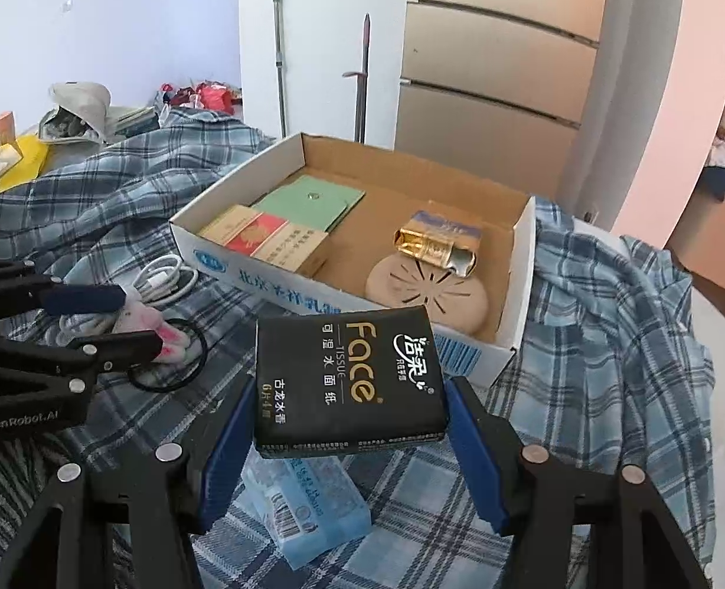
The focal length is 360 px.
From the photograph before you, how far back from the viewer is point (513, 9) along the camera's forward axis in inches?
25.28

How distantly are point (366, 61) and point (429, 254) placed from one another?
3.649 feet

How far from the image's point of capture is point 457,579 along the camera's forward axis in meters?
0.124

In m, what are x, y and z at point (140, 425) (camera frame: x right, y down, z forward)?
(-0.121, 0.073, 0.163)

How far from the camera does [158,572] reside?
0.131 feet

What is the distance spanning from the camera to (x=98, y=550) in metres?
0.046

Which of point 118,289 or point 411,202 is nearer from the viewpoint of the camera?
point 118,289

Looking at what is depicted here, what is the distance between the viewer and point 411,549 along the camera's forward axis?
0.447ft

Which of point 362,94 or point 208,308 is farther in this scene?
point 362,94

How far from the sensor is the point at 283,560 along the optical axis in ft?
0.418

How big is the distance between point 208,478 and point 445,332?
0.139 meters

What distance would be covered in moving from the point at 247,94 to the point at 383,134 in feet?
2.444

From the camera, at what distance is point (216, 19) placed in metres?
2.355

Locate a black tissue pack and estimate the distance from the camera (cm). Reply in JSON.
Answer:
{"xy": [349, 378], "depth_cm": 11.4}

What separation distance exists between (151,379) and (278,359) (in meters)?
0.117

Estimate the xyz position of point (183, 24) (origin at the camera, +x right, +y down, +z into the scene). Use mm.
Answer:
(-1458, -2246, 2115)

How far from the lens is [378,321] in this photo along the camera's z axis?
12.6 cm

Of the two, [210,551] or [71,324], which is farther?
[71,324]
